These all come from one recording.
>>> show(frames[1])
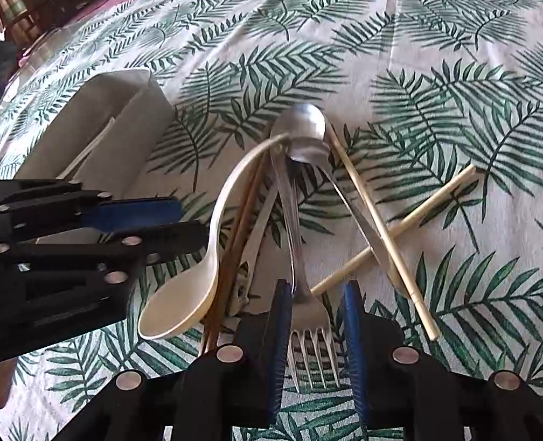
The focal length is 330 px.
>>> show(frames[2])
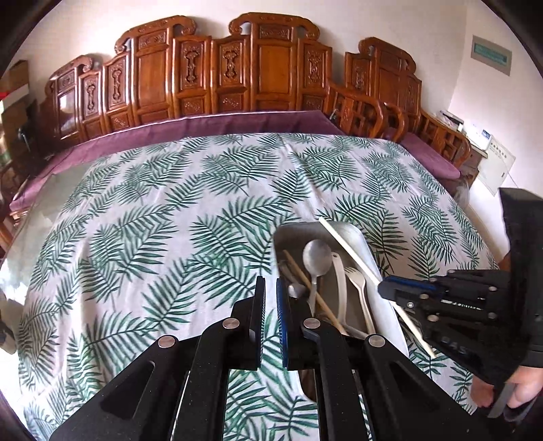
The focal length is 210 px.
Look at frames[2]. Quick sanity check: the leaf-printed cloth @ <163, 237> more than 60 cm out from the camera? No.
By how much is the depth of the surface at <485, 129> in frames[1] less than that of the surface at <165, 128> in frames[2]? 64.3 cm.
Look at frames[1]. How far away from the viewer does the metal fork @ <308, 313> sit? 18.4 cm.
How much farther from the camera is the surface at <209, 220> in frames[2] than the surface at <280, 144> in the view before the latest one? 8.5 cm.
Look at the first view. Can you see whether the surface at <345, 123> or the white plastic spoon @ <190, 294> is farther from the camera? The surface at <345, 123>.
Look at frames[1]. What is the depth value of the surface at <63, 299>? 9.4 cm.
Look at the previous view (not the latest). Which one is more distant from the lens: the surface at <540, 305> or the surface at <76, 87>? The surface at <76, 87>.
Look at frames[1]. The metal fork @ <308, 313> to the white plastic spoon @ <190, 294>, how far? 6.7 cm.
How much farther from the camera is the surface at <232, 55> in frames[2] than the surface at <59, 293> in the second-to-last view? 74.1 cm.
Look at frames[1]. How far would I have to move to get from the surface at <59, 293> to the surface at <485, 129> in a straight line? 28.6 cm.
